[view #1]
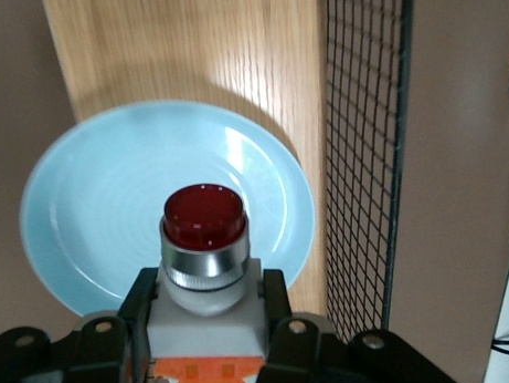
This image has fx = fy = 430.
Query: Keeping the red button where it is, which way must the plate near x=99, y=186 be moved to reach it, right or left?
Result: right
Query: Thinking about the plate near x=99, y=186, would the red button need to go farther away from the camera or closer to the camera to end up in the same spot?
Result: farther
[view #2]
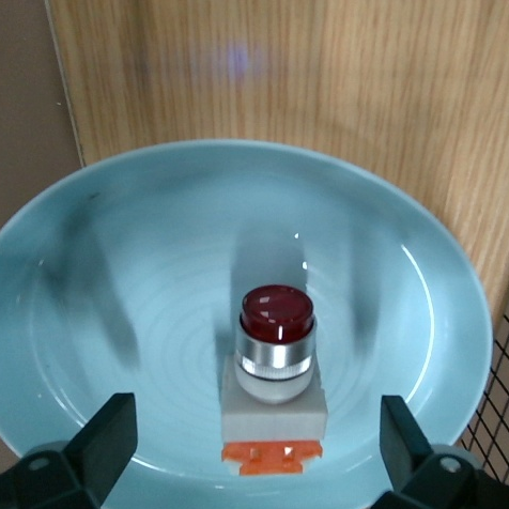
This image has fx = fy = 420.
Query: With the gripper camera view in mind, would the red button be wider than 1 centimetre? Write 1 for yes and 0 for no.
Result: 1
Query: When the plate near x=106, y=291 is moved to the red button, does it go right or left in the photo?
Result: right
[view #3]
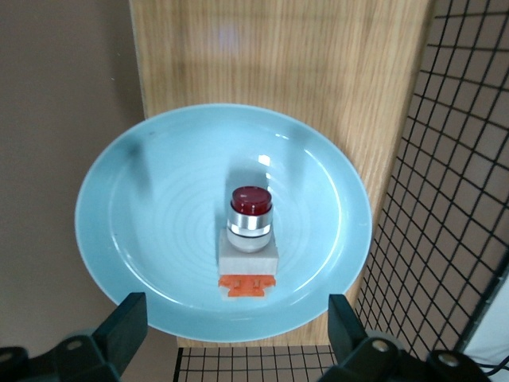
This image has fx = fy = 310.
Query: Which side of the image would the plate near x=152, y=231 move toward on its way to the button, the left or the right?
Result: right
